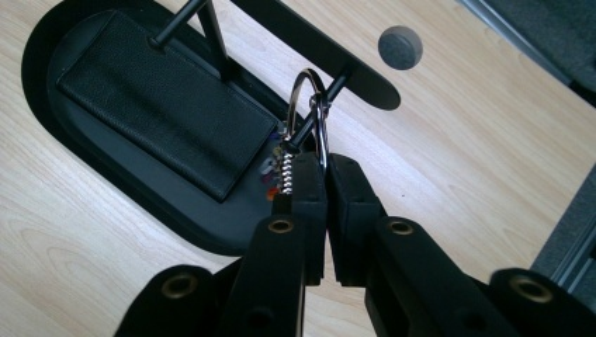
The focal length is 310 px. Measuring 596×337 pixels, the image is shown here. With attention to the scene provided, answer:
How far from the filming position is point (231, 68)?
0.953ft

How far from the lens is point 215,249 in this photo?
11.61 inches

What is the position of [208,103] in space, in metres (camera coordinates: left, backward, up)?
(0.087, -0.303, 0.066)

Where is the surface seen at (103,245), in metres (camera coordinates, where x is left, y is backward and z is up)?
(0.183, -0.287, -0.072)

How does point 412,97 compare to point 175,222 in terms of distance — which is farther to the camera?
point 412,97

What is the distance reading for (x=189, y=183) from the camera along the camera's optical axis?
0.30m

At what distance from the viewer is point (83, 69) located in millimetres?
295

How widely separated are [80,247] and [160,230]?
7.5 cm

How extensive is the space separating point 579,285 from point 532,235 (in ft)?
3.69

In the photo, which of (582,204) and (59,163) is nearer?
(59,163)

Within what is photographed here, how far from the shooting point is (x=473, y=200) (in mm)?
323

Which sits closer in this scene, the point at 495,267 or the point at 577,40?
the point at 495,267

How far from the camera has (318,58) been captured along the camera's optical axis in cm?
13.2

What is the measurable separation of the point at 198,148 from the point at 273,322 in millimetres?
273

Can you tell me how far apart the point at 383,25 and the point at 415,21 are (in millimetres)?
36

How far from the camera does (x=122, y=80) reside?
29.9 cm

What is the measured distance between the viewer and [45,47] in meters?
0.28

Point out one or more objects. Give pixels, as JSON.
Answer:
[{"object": "key ring", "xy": [309, 106]}]
